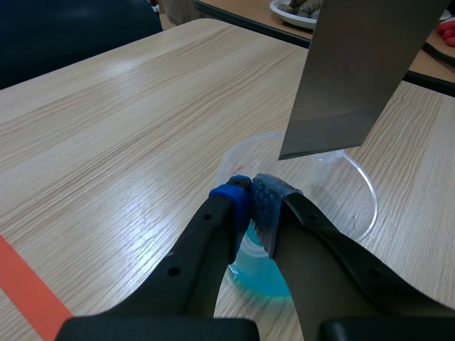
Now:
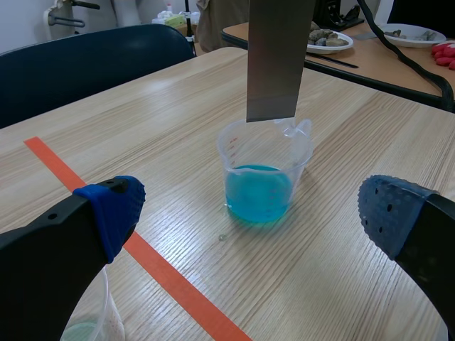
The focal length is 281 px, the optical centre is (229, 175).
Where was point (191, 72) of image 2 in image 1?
[160, 51]
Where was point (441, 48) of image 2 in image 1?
[451, 26]
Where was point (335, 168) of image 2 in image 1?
hidden
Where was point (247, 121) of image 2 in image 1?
[281, 157]
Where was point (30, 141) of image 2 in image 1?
out of view
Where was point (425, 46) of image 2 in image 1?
hidden
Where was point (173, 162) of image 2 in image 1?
[141, 189]
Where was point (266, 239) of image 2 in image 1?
[295, 323]
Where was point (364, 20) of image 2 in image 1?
out of view
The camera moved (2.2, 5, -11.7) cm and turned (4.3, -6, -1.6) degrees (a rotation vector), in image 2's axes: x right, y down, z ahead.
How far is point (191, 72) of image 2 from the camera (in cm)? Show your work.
Match in image 1: (160, 51)
Lens distortion: small
Without the rotation = (160, 51) rotated by (-4.3, 6, 1.6) degrees = (195, 76)
Disparity in x = 195 − 191 = 4 px, too small to triangulate
Depth ≈ 61.3 cm
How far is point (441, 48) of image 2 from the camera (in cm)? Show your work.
Match in image 1: (451, 26)
Lens distortion: small
Without the rotation = (451, 26) rotated by (-4.3, 6, 1.6) degrees = (498, 46)
Disparity in x = 498 − 441 = 57 px
Pixels from centre = 498 − 229 = 269 px
Depth = (focal length × move right − pixels from centre × move ahead) ÷ disparity = (281 × 2.2 − 269 × (-11.7)) ÷ 57 = (618.2 − (-3147.3)) ÷ 57 = 3765.5 ÷ 57 = 66.1 cm
